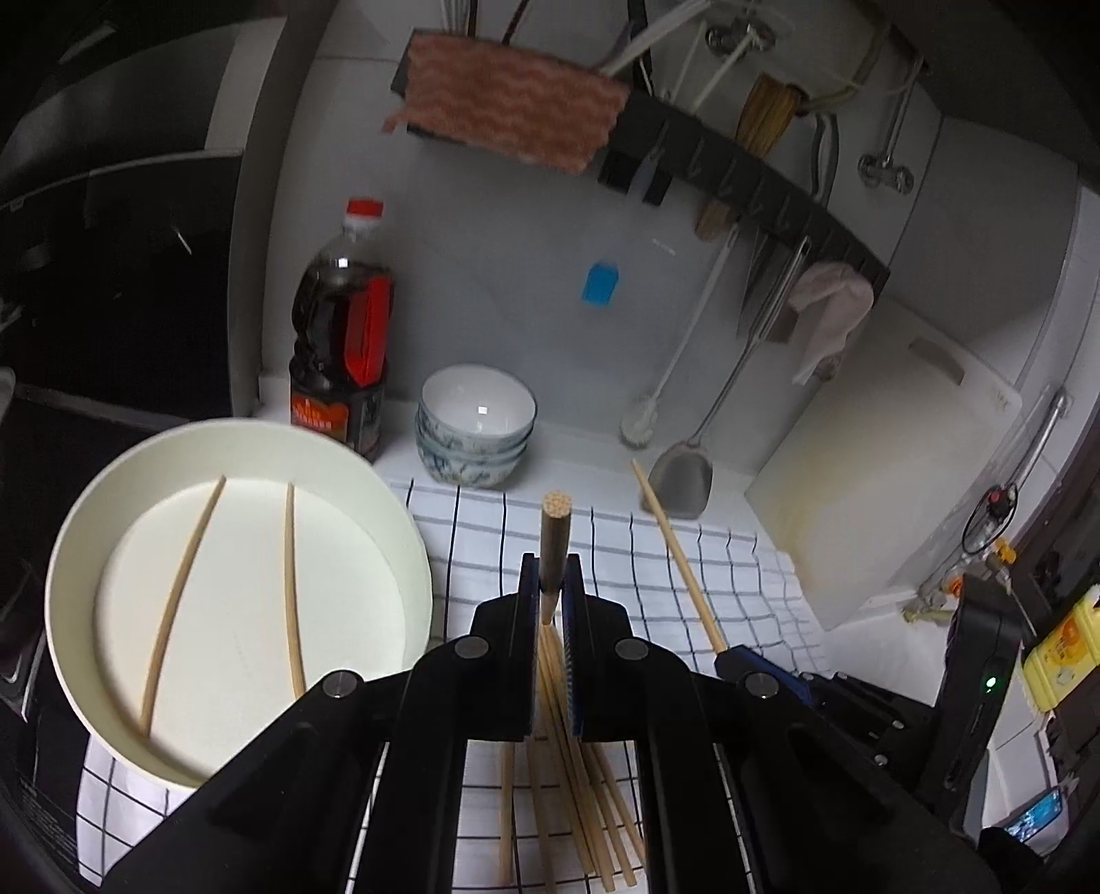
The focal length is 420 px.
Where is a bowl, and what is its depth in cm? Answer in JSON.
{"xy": [475, 408], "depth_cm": 42.7}
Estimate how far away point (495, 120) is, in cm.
22.2
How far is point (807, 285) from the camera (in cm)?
36.7
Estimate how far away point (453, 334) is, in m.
0.43
